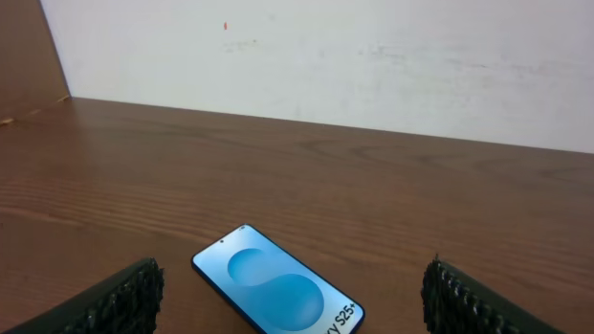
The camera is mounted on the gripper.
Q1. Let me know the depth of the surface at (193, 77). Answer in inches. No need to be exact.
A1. The camera is 24 in from the surface at (193, 77).

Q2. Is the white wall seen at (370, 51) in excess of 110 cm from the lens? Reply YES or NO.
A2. NO

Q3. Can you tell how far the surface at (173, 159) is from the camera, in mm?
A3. It's about 477 mm away.

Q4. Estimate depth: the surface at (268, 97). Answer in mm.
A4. The depth is 613 mm.

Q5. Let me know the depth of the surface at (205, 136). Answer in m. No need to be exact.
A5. Looks like 0.55 m.

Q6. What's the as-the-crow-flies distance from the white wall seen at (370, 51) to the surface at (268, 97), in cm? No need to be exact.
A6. It comes to 21 cm.

